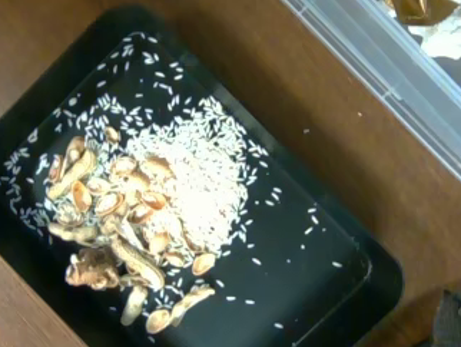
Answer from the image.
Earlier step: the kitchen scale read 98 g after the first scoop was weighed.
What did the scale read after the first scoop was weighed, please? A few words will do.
It read 98 g
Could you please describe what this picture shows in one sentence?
A black tray holding a pile of white rice-like grains and brown peanut-like shells sits on a brown wooden surface, with part of a clear plastic container at the upper right.
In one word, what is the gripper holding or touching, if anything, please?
Nothing
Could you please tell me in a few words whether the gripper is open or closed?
Can't tell from this view
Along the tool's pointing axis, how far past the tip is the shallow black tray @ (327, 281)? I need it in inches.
7.6 inches
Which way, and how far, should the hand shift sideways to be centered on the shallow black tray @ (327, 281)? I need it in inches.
Right: 3.3 inches
